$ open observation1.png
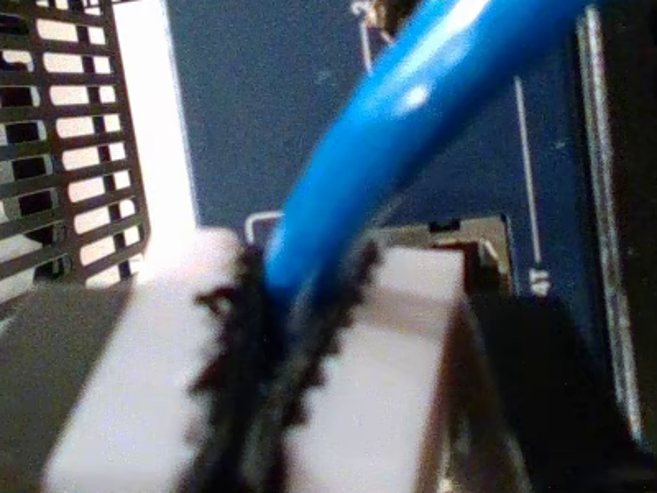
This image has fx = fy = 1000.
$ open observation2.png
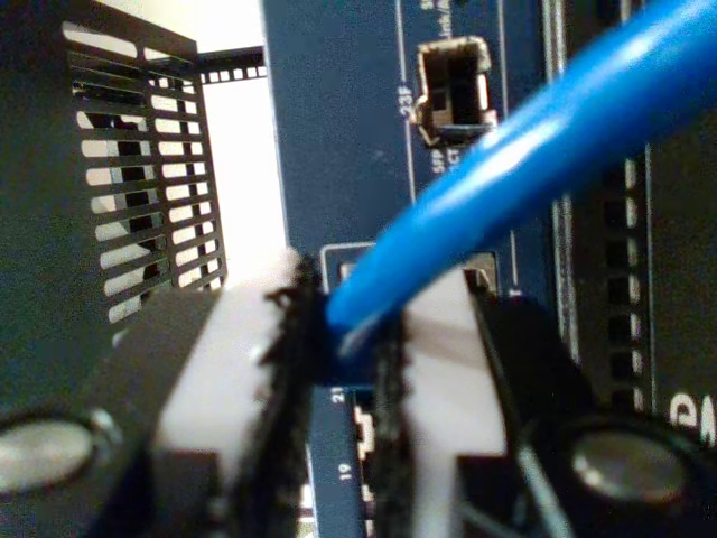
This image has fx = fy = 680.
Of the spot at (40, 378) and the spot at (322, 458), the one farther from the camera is the spot at (40, 378).
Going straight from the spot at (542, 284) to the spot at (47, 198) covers 27 cm.
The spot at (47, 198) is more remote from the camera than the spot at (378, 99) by 20 cm.
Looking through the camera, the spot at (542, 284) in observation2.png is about 12 cm away.
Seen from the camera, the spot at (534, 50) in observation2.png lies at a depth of 11 cm.
